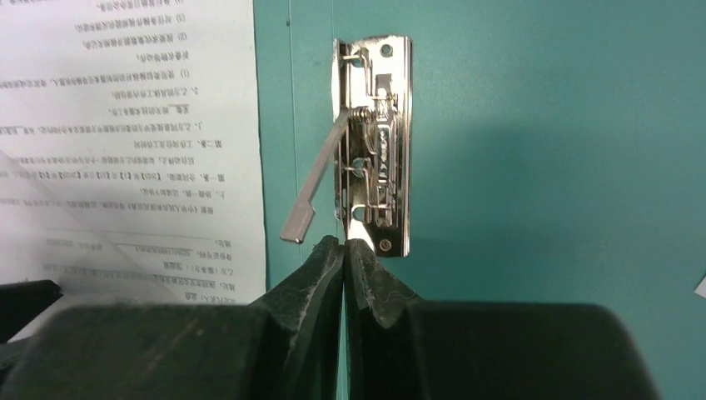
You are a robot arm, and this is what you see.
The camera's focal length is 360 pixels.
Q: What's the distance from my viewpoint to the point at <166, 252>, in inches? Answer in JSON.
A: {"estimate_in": 8}
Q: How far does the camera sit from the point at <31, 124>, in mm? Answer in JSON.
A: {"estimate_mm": 212}
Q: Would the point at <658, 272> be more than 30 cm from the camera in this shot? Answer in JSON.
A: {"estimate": false}
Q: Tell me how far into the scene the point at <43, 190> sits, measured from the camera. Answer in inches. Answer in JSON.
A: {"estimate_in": 9}
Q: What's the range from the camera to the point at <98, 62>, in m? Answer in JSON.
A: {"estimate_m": 0.19}
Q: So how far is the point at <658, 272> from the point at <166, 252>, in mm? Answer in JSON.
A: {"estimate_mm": 240}
